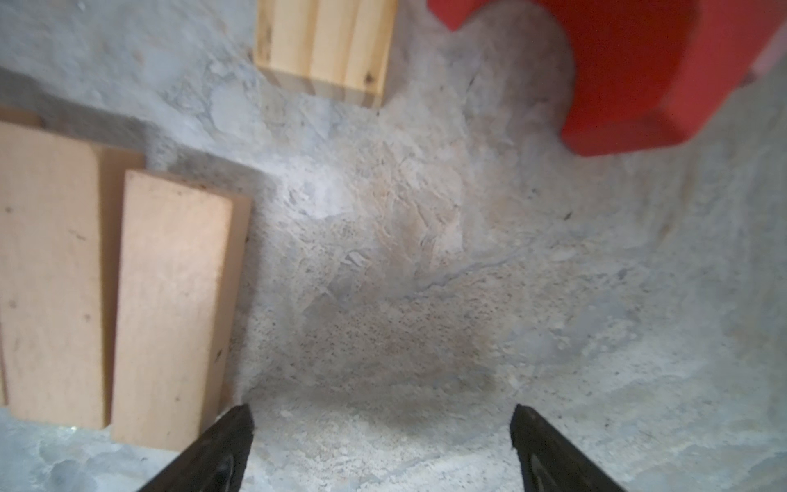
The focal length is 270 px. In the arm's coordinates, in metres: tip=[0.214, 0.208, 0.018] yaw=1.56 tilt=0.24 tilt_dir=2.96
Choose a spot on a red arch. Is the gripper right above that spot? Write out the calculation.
Red arch: at (660, 72)
Going straight down, the gripper lands at: (375, 406)
Error right in the picture: about 0.056 m
Error up in the picture: about 0.094 m
Picture right, in the arm's axes = (cos(yaw), sin(yaw)) = (cos(1.56), sin(1.56)) = (0.011, 1.000)
Picture up, in the arm's axes = (-sin(yaw), cos(yaw)) = (-1.000, 0.011)
Move = error right * picture right + error up * picture up = 0.056 * (0.011, 1.000) + 0.094 * (-1.000, 0.011) = (-0.093, 0.057) m
Target = tip + move = (0.214, 0.208) + (-0.093, 0.057) = (0.121, 0.265) m
Length of the move = sqrt((-0.093)^2 + 0.057^2) = 0.109 m
Lined up (within 0.02 m)? 0.109 >= 0.02, so no
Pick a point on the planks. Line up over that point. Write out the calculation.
Planks: at (171, 298)
Going straight down, the gripper lands at: (375, 406)
Error right in the picture: about -0.055 m
Error up in the picture: about 0.046 m
Picture right, in the arm's axes = (cos(yaw), sin(yaw)) = (cos(1.56), sin(1.56)) = (0.011, 1.000)
Picture up, in the arm's axes = (-sin(yaw), cos(yaw)) = (-1.000, 0.011)
Move = error right * picture right + error up * picture up = -0.055 * (0.011, 1.000) + 0.046 * (-1.000, 0.011) = (-0.047, -0.054) m
Target = tip + move = (0.214, 0.208) + (-0.047, -0.054) = (0.167, 0.154) m
Length of the move = sqrt((-0.047)^2 + (-0.054)^2) = 0.072 m
Lined up to begin with (within 0.02 m)? 0.072 >= 0.02, so no
